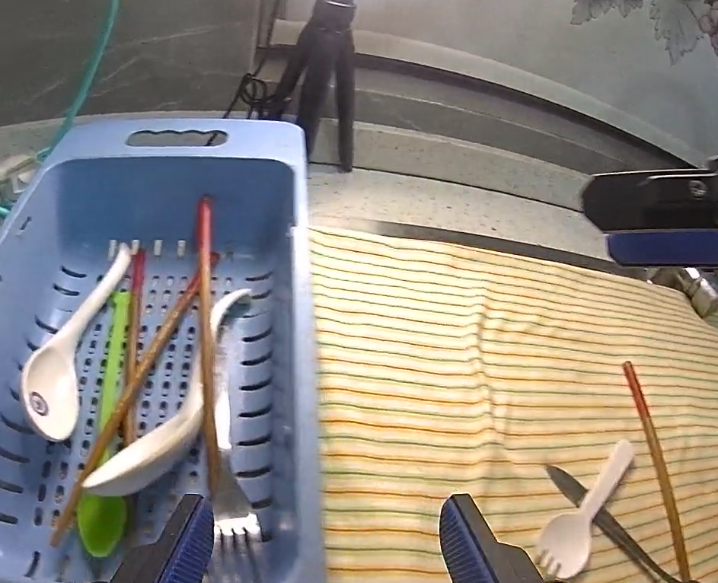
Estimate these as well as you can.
What depth would a depth sensor at the camera report for the dark slender metal utensil at pixel (633, 546)?
[A] 0.310 meters
[B] 0.203 meters
B
What depth would a depth sensor at the camera report for the metal fork at pixel (234, 508)?
[A] 0.308 meters
[B] 0.200 meters
B
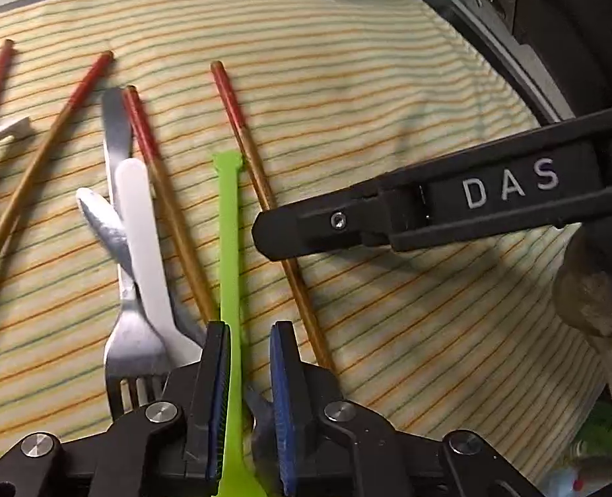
What depth would a depth sensor at the camera report for the fork at pixel (133, 338)?
[A] 0.418 meters
[B] 0.132 meters
[C] 0.193 meters
[D] 0.284 meters
B
What depth would a depth sensor at the camera report for the spot at (402, 55)?
[A] 0.654 meters
[B] 0.420 meters
[C] 0.270 meters
[D] 0.174 meters
C
